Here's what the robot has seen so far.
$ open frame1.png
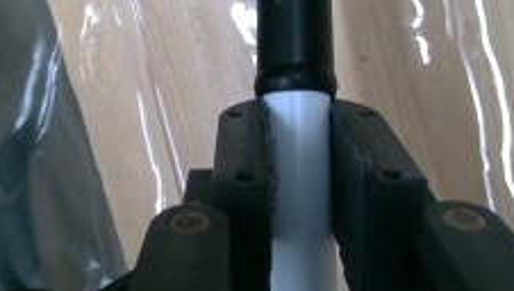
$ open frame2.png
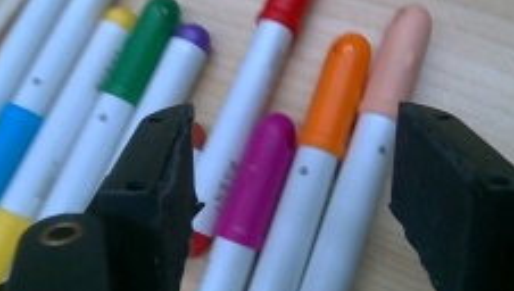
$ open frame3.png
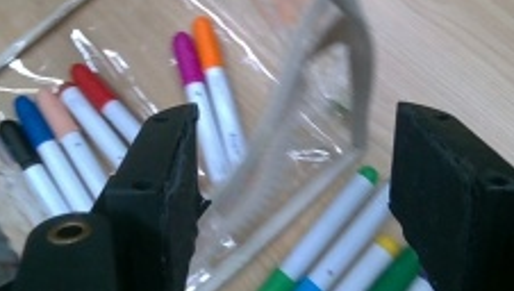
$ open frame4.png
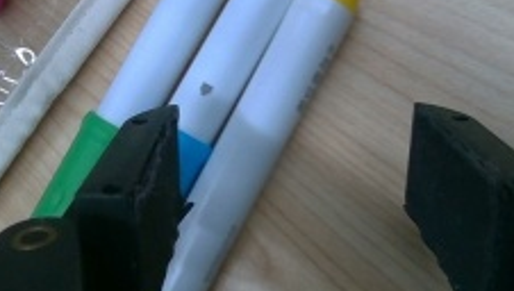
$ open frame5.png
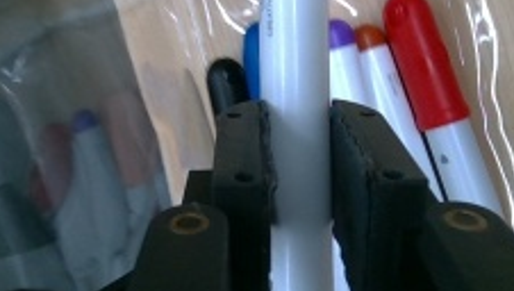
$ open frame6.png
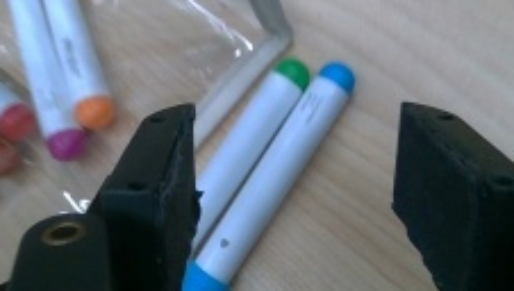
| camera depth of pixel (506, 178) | 7.3 cm |
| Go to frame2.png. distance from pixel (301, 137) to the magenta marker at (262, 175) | 1.9 cm |
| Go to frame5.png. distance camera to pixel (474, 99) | 16.9 cm |
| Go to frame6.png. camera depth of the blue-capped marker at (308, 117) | 18.2 cm |
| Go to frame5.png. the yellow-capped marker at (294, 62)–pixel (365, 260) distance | 4.7 cm |
